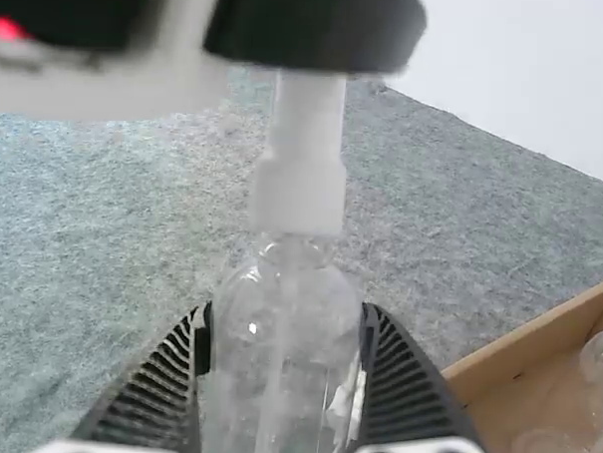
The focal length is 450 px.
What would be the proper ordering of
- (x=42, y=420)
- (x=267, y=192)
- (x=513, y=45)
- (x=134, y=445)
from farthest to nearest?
(x=513, y=45)
(x=42, y=420)
(x=267, y=192)
(x=134, y=445)

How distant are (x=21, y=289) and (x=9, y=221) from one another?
7.8 cm

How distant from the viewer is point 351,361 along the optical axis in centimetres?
12.1

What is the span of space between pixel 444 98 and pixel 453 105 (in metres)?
0.015

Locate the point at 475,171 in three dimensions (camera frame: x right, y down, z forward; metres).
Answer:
(0.175, -0.055, 0.449)

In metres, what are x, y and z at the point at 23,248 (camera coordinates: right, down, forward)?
(-0.205, 0.017, 0.335)

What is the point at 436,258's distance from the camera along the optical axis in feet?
1.183

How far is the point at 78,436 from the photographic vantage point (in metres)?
0.078

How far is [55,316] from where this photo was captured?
0.961 ft

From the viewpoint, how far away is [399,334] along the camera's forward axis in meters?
0.112

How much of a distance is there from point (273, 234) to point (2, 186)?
37.5cm

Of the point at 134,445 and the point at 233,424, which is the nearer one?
the point at 134,445

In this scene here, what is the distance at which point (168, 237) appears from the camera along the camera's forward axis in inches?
13.59

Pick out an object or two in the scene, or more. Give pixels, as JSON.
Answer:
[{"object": "clear bottle", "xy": [283, 368]}]

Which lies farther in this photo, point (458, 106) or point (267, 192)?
point (458, 106)

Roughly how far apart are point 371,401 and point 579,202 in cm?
42.8

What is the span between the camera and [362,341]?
0.123 metres

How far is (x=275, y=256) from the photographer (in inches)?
4.47
